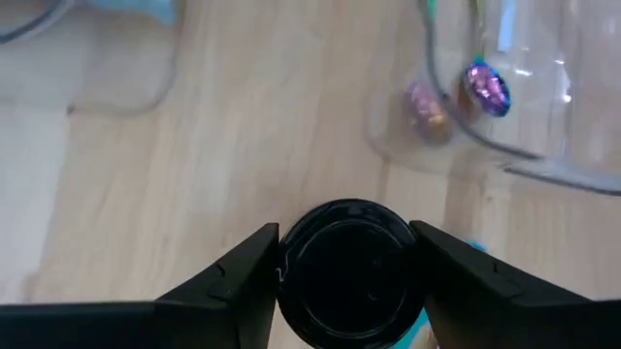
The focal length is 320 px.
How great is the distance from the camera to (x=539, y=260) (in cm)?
21.2

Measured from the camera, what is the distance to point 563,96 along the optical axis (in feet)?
0.74

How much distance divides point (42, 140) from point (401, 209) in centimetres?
21.4

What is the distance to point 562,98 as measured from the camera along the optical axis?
0.22 metres

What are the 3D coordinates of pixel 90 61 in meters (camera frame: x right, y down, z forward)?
(-0.129, -0.068, 0.181)

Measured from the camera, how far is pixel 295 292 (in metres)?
0.08

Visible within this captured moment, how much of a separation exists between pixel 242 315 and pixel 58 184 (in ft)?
0.56

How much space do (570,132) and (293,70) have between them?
201 millimetres

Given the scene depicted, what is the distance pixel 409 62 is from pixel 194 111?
14.2 centimetres

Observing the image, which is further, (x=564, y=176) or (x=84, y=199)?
(x=564, y=176)

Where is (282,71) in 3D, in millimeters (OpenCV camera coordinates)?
(-19, -67, 196)

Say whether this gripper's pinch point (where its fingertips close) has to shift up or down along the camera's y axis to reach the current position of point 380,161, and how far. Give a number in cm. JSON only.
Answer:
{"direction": "up", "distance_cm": 2.9}

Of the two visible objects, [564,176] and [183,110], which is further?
[564,176]

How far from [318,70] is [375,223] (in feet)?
0.46

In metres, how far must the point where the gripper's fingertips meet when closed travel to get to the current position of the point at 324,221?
0.03

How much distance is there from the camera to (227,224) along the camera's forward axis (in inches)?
7.28

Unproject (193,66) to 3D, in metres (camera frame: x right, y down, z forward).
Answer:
(-0.072, -0.067, 0.189)

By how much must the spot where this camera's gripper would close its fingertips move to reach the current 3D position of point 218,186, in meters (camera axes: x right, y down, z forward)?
(-0.066, -0.014, 0.076)

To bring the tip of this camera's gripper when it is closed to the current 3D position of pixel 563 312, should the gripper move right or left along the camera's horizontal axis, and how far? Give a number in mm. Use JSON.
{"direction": "right", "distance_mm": 26}

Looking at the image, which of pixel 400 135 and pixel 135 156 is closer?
pixel 135 156

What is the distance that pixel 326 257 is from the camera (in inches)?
3.32

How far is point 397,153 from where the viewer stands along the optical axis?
203mm

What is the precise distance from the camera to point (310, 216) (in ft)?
0.29

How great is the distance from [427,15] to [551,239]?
17.7 cm

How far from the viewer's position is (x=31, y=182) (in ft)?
0.56
